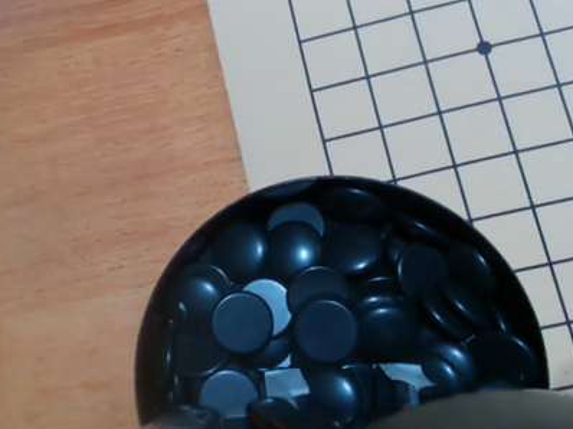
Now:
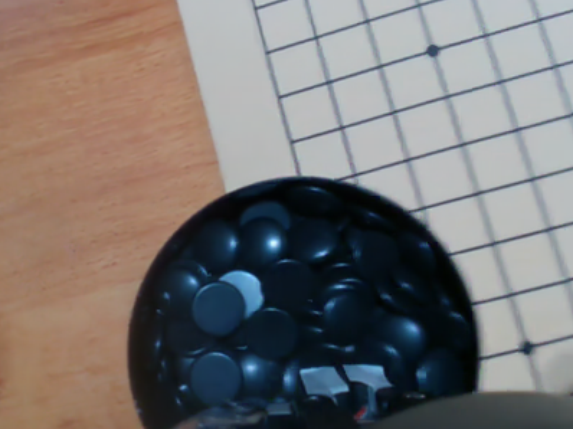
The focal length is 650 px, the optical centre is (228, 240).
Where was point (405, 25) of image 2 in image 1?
[453, 18]
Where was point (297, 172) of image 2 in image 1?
[330, 172]
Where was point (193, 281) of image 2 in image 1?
[211, 289]
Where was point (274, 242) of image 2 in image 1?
[306, 249]
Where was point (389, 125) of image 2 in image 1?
[435, 127]
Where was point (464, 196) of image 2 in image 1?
[517, 209]
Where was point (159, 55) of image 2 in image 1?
[181, 39]
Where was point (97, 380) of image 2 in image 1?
[94, 397]
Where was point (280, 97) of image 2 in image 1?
[312, 90]
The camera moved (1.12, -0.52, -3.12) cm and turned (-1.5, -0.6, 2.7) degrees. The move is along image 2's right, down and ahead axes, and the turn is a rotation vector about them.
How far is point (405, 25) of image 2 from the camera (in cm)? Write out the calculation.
Same point in image 1: (453, 18)
Lens distortion: small
With the camera's turn undone = (453, 18) rotated by (1.5, 0.6, -2.7) degrees = (452, -13)
Disparity in x = 452 - 405 = 47 px
Pixels from centre = 452 - 228 = 224 px
Depth = (focal length * move right - pixels from centre * move ahead) / disparity = (650 * 1.12 - 224 * (-3.12)) / 47 = (728 - (-698.88)) / 47 = 1426.88 / 47 = 30.4 cm
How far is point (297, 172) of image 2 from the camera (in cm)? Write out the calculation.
Same point in image 1: (330, 172)
Lens distortion: small
With the camera's turn undone = (330, 172) rotated by (1.5, 0.6, -2.7) degrees = (334, 150)
Disparity in x = 334 - 297 = 37 px
Pixels from centre = 334 - 228 = 106 px
Depth = (focal length * move right - pixels from centre * move ahead) / disparity = (650 * 1.12 - 106 * (-3.12)) / 37 = (728 - (-330.72)) / 37 = 1058.72 / 37 = 28.6 cm
